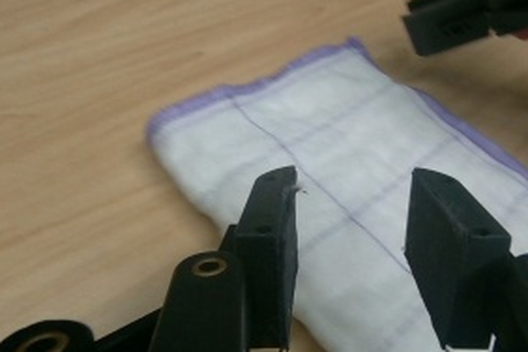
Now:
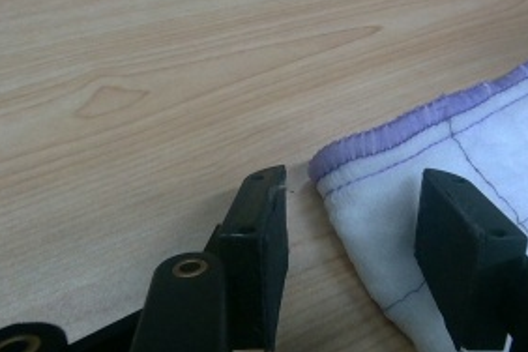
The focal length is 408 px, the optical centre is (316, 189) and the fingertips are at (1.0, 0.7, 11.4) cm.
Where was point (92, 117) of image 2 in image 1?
out of view
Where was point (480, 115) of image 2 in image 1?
[257, 95]
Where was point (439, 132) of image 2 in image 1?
[224, 104]
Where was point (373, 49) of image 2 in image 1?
[197, 67]
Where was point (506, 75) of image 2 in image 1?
[276, 70]
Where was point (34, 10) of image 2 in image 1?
out of view
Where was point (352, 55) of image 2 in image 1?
[182, 72]
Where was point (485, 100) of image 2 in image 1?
[261, 86]
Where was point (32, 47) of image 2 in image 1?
out of view
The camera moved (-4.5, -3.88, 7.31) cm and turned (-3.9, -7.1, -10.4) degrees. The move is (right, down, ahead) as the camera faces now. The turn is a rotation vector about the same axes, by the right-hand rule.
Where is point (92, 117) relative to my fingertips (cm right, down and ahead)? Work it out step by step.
In image 1: out of view, so can't triangulate
Depth ~ 12.1 cm
Right of the camera = (x - centre x) * depth / focal length = (92 - 316) * 12.1 / 408 = -6.6 cm
Down from the camera = (y - centre y) * depth / focal length = (117 - 189) * 12.1 / 408 = -2.1 cm
Offset = (right, down, depth) - fingertips = (-6.6, -2.1, 12.1) - (1.0, 0.7, 11.4) = (-7.6, -2.8, 0.7) cm
If I closed now, would that point be between the fingertips? no
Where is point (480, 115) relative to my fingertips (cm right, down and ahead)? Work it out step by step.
In image 1: (257, 95)
Lens distortion: small
Without the rotation = (257, 95) rotated by (3.9, 7.1, 10.4) degrees = (328, 62)
Parallax in x = 328 - 480 = -152 px
Pixels from centre = 328 - 316 = 12 px
Depth = (focal length * move right - pixels from centre * move ahead) / parallax = (408 * (-4.5) - 12 * 7.31) / (-152) = (-1836 - 87.72) / (-152) = -1923.72 / (-152) = 12.7 cm
Right of the camera = (x - centre x) * depth / focal length = (480 - 316) * 12.7 / 408 = 5.1 cm
Down from the camera = (y - centre y) * depth / focal length = (115 - 189) * 12.7 / 408 = -2.3 cm
Offset = (right, down, depth) - fingertips = (5.1, -2.3, 12.7) - (1.0, 0.7, 11.4) = (4.1, -3.0, 1.3) cm
If I closed now, would that point be between the fingertips? no
